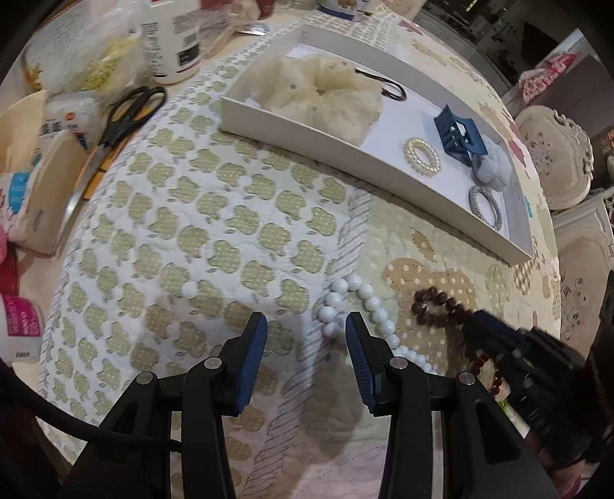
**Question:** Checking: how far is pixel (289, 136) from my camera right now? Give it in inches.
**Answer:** 5.6

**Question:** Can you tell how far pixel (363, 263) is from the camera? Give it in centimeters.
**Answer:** 15.3

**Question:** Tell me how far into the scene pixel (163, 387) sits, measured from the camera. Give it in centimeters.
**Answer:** 6.5

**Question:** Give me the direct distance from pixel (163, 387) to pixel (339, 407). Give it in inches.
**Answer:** 4.2

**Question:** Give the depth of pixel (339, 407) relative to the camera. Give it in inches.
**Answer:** 5.0

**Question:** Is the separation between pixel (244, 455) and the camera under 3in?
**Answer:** No.

